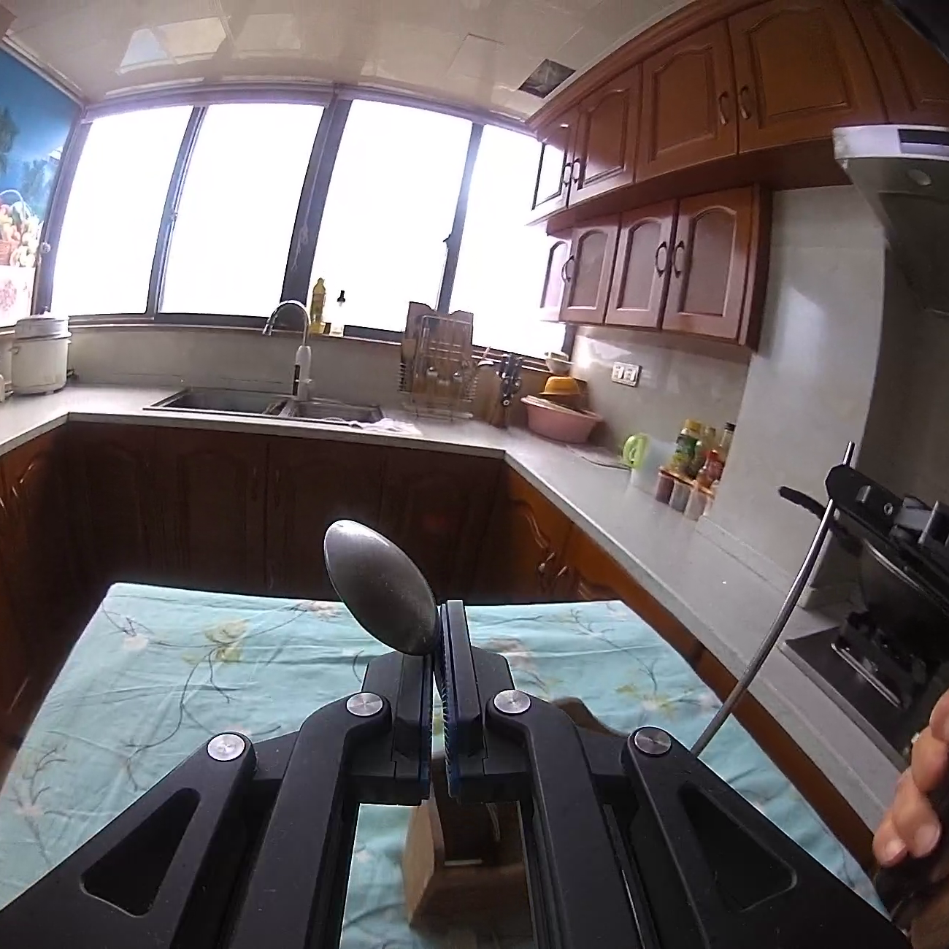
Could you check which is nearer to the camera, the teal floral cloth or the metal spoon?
The metal spoon.
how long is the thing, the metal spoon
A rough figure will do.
Around 37 millimetres.
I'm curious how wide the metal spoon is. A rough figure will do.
Around 18 millimetres.
